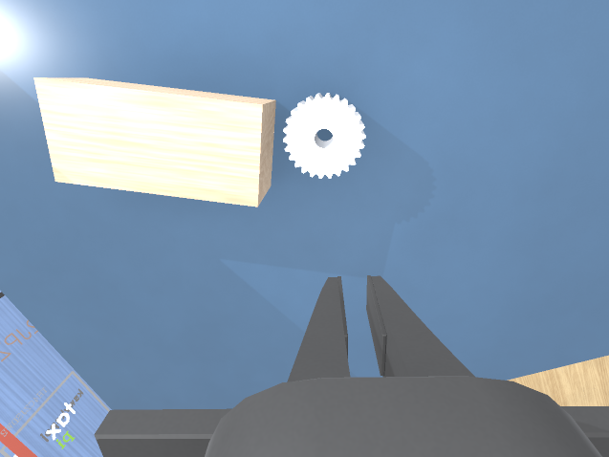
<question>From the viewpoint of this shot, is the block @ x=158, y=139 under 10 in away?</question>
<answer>yes</answer>
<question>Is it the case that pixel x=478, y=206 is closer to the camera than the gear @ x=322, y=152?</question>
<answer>no</answer>
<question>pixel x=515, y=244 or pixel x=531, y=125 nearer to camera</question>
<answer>pixel x=531, y=125</answer>
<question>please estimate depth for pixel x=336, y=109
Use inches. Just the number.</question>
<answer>6.5</answer>
